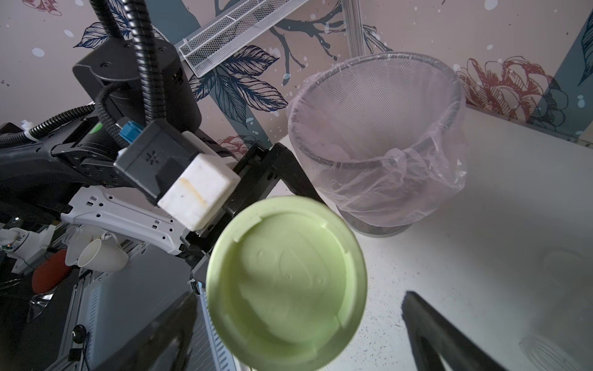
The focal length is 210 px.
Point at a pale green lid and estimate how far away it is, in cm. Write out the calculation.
Location: (287, 276)
Opposite edges: (206, 283), (366, 283)
Size in pixels = 366 - 206 = 160 px
Real size ≈ 7.7 cm
Distance from the camera = focal length · real size / size in pixels = 210 · 7.7 / 160 = 10.1 cm
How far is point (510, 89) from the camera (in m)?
0.497
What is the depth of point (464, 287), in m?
0.364
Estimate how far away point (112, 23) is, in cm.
15.5
